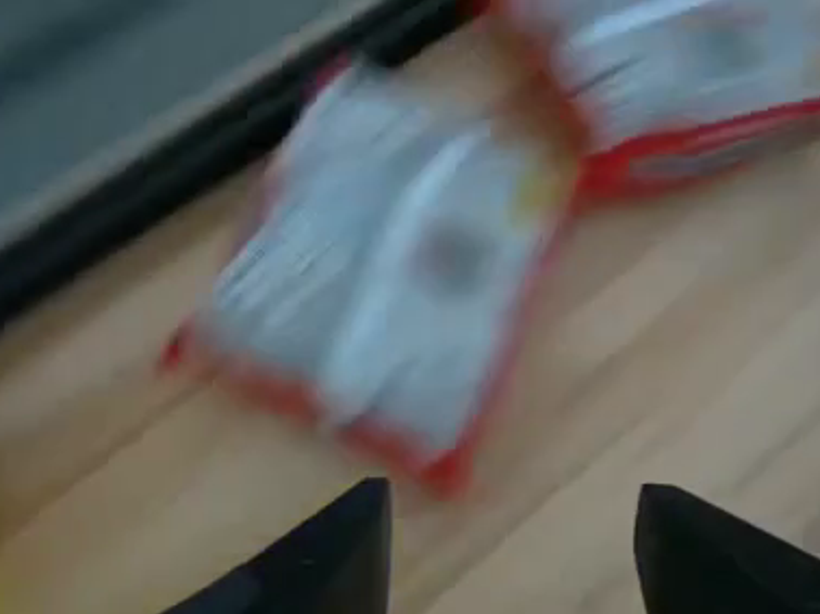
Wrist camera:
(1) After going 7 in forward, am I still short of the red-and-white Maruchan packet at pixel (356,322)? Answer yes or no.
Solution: No
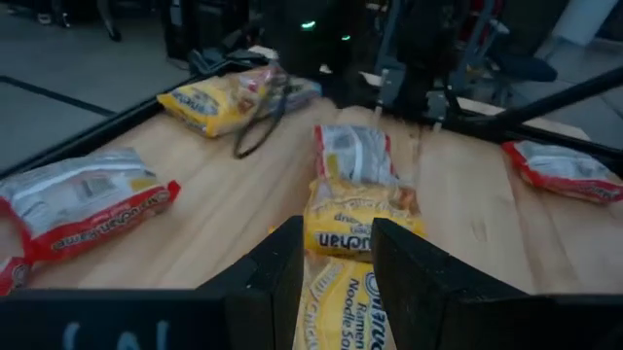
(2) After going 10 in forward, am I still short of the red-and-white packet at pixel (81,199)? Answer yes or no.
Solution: No
